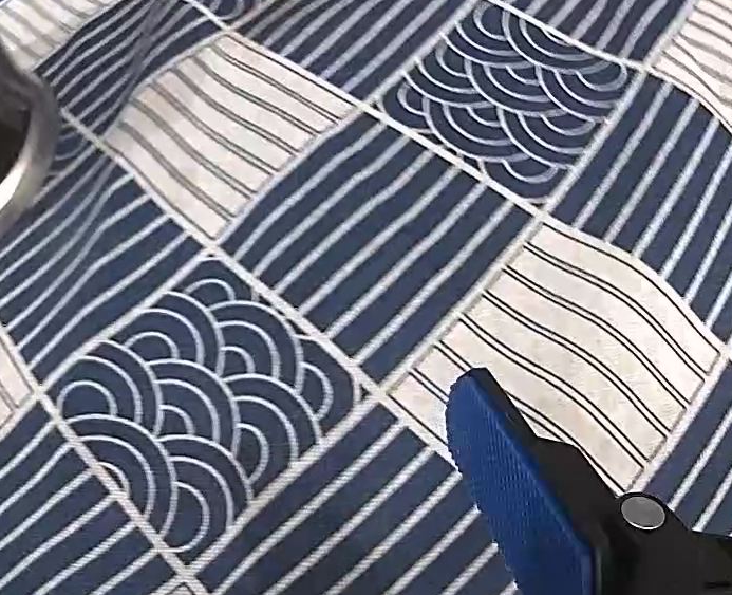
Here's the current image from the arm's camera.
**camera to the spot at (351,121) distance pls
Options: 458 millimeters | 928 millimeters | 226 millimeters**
226 millimeters

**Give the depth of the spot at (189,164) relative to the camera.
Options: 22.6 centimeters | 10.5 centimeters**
22.6 centimeters

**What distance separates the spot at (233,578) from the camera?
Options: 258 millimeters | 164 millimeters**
164 millimeters

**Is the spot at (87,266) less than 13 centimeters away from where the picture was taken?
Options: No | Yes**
No

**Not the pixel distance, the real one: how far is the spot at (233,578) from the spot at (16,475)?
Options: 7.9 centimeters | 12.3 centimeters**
7.9 centimeters

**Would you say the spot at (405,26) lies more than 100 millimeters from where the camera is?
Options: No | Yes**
Yes

